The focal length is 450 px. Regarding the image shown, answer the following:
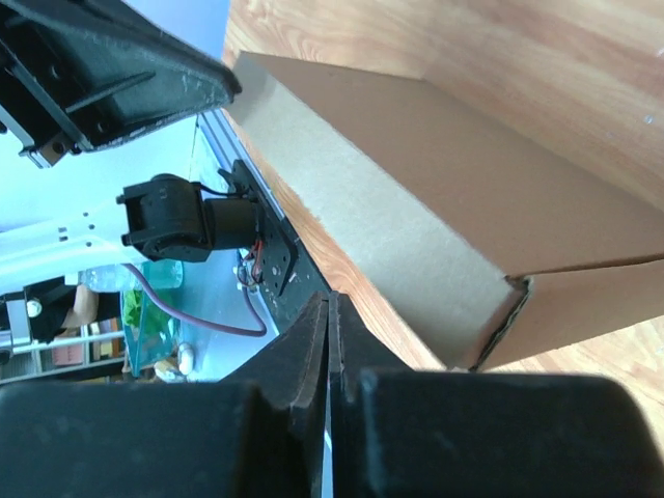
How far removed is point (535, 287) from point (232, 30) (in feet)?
2.010

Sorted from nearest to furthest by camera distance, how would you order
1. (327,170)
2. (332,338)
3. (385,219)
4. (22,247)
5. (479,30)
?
(332,338), (385,219), (327,170), (479,30), (22,247)

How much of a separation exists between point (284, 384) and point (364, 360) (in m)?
0.019

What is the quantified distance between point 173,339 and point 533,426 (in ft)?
3.476

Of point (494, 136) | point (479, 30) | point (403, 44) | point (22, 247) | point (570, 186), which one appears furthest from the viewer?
point (22, 247)

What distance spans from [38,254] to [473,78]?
0.436m

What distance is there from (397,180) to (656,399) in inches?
6.47

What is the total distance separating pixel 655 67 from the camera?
7.41 inches

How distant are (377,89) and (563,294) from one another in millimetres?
164

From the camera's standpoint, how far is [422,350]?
32.7cm

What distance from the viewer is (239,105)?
22.2 centimetres

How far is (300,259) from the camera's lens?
0.475 metres

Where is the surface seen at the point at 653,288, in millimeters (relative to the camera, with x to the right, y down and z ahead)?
(107, 13, 148)

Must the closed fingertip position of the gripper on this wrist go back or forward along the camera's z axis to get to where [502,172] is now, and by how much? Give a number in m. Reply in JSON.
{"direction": "forward", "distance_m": 0.026}

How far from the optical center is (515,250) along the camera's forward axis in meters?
0.115

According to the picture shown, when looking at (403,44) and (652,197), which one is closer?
(652,197)

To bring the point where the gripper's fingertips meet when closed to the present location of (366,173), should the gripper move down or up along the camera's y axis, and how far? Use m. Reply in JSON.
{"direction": "up", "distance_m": 0.042}

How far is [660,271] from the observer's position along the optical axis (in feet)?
0.465

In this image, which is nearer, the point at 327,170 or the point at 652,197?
the point at 327,170

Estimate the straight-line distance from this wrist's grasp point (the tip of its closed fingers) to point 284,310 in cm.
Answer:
36.8

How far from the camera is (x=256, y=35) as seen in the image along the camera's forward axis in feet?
1.758

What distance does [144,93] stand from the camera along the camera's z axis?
0.676 feet

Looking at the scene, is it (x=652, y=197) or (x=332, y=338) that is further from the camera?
(x=652, y=197)

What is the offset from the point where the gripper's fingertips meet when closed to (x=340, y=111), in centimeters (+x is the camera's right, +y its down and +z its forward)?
(1.1, -7.4, 3.3)

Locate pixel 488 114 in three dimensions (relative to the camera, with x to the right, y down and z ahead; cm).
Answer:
(9.2, -7.9, 26.2)

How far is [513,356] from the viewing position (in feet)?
0.401

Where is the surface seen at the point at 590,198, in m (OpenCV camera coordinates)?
(0.104, -0.020, 0.179)
